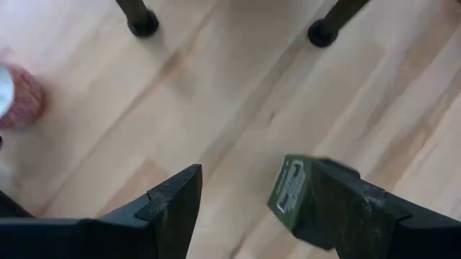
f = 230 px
Robot self-check: advance 7cm in gripper direction; still short of the small pinkish pot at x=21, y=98? (Y/N) Y
left or right of the gripper, the small pinkish pot? Left, judging by the image.
need the TCP aimed at the small pinkish pot, camera frame up or down? Up, in its own frame.
